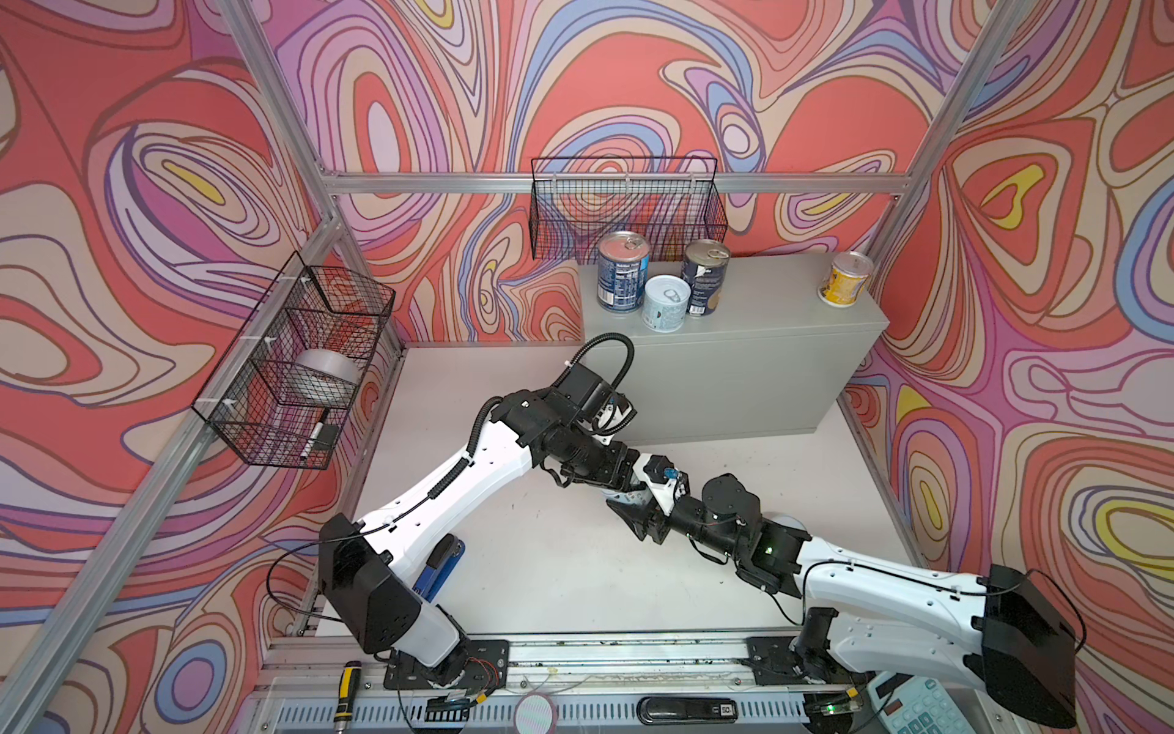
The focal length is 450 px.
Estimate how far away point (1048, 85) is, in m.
0.67
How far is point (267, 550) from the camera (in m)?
0.77
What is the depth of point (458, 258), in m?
1.09
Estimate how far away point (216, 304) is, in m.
0.67
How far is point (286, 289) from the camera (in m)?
0.79
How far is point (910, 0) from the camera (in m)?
0.74
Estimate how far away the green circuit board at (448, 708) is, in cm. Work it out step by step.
Real span ≈ 7.3 cm
Edges: (425, 708), (470, 708)
Span in the image = 470 - 425 = 45 px
Depth = focal length · real span / span in the image = 450 · 7.3 / 45 = 73.0 cm
